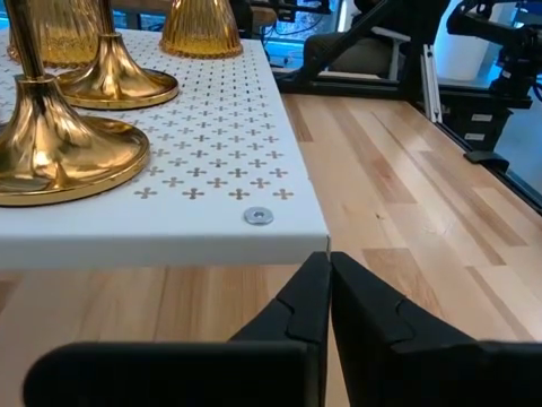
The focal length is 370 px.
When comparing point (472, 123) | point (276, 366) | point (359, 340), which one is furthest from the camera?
point (472, 123)

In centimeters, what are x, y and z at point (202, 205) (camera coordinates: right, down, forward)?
(-2.5, 0.1, 14.0)

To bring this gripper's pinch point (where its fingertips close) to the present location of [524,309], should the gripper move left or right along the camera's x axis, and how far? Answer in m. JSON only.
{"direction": "right", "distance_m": 0.207}

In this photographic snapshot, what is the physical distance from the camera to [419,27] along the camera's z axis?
0.710 metres

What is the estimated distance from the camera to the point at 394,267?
34.0 centimetres

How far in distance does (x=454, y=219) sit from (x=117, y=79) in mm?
371

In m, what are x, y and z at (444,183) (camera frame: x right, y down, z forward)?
(0.236, -0.027, 0.481)

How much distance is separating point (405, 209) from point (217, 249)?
34.2 centimetres

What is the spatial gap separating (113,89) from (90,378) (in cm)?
20.0

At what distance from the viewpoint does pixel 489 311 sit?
303 mm

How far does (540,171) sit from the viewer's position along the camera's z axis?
101.40 inches

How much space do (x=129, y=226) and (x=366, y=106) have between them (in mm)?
673

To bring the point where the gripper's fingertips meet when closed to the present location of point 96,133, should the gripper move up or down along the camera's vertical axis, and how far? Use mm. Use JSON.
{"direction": "up", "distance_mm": 48}

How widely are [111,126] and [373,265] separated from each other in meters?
0.258

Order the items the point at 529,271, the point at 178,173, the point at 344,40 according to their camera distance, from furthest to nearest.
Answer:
the point at 344,40
the point at 529,271
the point at 178,173

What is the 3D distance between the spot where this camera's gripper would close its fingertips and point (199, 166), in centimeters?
8.2

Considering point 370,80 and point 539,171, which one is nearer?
point 370,80

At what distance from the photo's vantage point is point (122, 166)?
0.147 m

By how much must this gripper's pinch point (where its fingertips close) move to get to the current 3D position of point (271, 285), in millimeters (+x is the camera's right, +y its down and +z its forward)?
(-17, 50, 204)

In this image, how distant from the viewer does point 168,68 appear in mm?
291

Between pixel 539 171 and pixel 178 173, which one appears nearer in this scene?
pixel 178 173

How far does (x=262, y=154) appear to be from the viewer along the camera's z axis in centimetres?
17.8

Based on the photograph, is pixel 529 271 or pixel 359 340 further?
pixel 529 271

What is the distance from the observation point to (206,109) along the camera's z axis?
222 millimetres

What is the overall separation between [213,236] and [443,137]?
0.603 metres

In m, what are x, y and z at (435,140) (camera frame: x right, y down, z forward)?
(0.279, -0.106, 0.603)

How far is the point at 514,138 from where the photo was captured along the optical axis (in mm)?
3072
